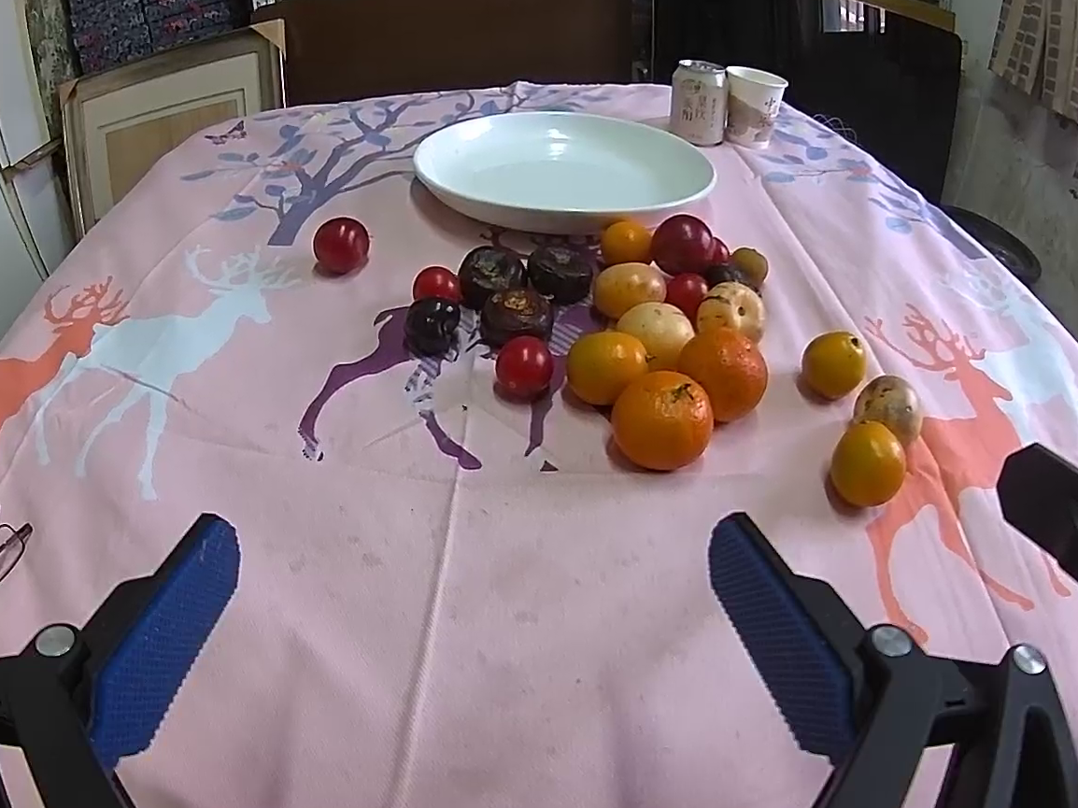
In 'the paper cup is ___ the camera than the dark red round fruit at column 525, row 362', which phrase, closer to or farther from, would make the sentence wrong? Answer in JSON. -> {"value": "closer to"}
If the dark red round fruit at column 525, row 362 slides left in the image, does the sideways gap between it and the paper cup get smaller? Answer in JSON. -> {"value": "no"}
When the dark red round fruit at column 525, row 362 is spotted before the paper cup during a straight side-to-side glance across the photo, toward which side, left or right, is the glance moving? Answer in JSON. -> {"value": "right"}
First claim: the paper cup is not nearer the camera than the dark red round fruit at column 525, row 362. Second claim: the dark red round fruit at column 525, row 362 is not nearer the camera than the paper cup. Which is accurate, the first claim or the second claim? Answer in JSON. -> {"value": "the first claim"}
